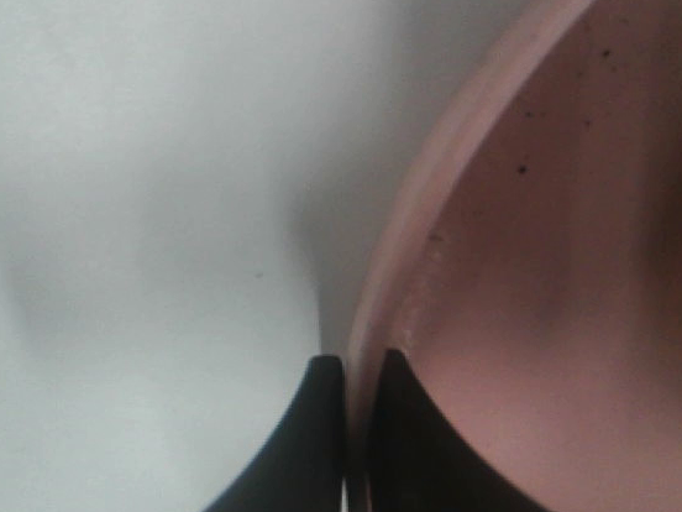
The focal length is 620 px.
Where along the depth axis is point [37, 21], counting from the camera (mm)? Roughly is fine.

102 mm

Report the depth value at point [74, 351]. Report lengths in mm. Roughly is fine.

130 mm

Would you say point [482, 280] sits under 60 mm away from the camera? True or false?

false

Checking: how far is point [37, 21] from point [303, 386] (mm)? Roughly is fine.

75 mm

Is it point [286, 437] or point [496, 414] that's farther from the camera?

point [496, 414]

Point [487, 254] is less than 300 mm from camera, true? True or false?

true

